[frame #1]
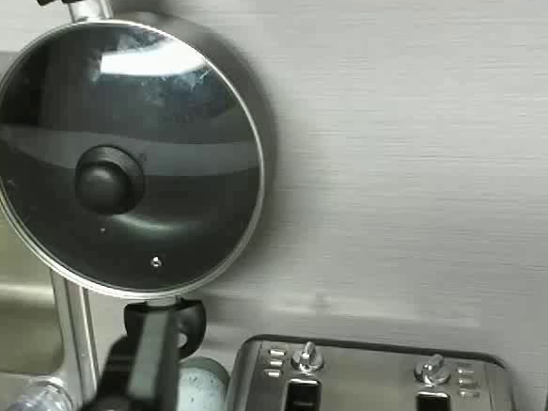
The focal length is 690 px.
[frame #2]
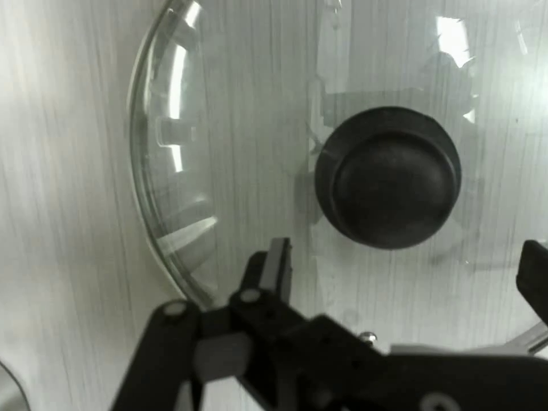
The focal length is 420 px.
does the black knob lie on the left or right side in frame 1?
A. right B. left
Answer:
B. left
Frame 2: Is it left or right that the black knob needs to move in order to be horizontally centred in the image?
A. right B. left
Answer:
B. left
